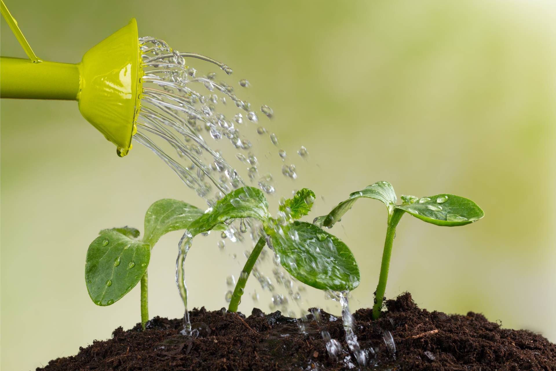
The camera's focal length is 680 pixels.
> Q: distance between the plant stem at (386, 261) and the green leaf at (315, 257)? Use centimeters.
About 4.1 cm, straight-line.
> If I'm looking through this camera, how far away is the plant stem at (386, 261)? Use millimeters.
The depth is 273 mm.
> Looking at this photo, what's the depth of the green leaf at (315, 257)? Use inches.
Depth: 9.7 in.
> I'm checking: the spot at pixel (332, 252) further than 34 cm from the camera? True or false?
False.
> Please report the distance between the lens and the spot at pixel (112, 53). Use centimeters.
Roughly 25.4 cm from the viewpoint.
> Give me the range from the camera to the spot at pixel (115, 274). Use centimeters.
I'd estimate 27.4 cm.
